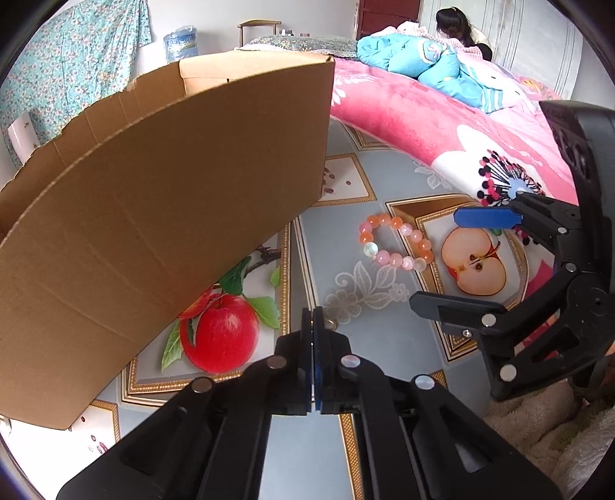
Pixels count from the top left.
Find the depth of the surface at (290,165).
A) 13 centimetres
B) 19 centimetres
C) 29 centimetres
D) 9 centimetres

A) 13 centimetres

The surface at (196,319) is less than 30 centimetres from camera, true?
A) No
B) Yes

B) Yes

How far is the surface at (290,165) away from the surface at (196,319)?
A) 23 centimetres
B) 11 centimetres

B) 11 centimetres

